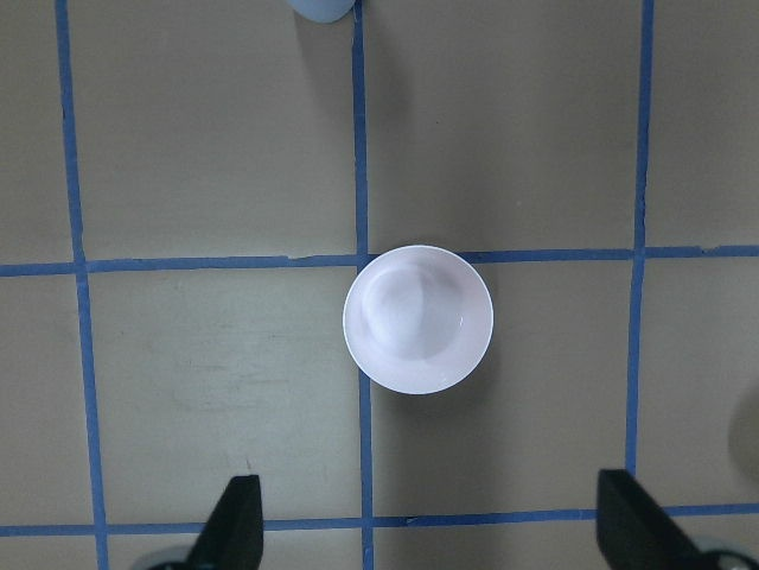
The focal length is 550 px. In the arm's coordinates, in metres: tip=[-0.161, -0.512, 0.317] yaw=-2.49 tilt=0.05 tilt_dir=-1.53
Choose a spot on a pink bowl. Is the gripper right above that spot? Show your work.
Pink bowl: at (418, 318)
Where the gripper would land: (388, 328)
Gap right in the image ≈ 0.026 m
Gap up in the image ≈ 0.008 m
Image right, in the arm's axes = (cos(yaw), sin(yaw)) = (cos(-2.49), sin(-2.49)) = (-0.795, -0.606)
Image up, in the arm's axes = (-sin(yaw), cos(yaw)) = (0.606, -0.795)
Move = gap right * image right + gap up * image up = 0.026 * (-0.795, -0.606) + 0.008 * (0.606, -0.795) = (-0.016, -0.022) m
Target = tip + move = (-0.161, -0.512) + (-0.016, -0.022) = (-0.177, -0.534) m
Length of the move = sqrt((-0.016)^2 + (-0.022)^2) = 0.027 m
Lined up (within 0.02 m)? 0.027 >= 0.02, so no
